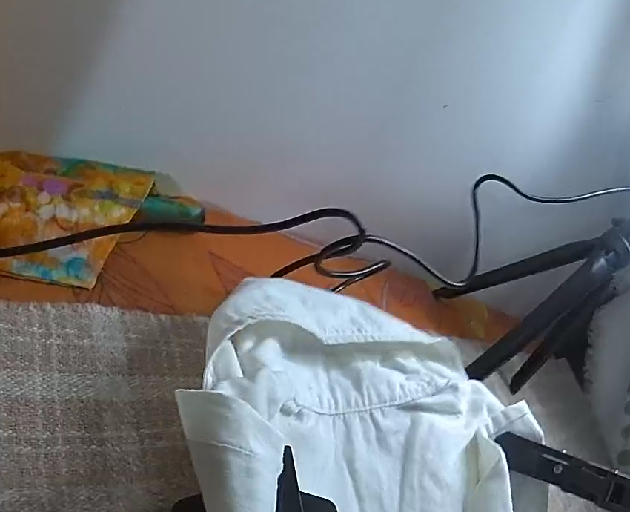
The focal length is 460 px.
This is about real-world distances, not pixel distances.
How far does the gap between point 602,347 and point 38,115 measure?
85.8 centimetres

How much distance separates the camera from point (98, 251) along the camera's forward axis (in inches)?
6.63

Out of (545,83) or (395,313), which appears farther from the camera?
(395,313)

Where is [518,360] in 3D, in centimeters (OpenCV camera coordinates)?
(23.4, 10.8, 47.2)

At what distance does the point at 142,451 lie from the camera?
12.7cm

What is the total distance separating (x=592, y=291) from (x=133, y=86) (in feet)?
1.178

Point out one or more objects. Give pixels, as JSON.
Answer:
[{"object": "black cable", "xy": [334, 212]}, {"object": "white shirt", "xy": [382, 443]}]

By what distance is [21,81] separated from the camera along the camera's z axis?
0.488 feet

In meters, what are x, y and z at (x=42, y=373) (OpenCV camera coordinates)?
(-0.085, 0.034, 0.121)

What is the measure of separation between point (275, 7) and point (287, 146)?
0.082 meters

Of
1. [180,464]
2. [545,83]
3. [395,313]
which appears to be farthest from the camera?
[395,313]

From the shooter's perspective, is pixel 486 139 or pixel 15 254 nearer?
pixel 15 254

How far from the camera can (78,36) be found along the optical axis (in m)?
0.148

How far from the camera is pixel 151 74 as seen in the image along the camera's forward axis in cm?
17.7

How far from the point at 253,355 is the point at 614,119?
0.362 m

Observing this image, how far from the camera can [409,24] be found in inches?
8.03

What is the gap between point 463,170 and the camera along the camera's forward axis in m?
0.312

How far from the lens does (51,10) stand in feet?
0.438
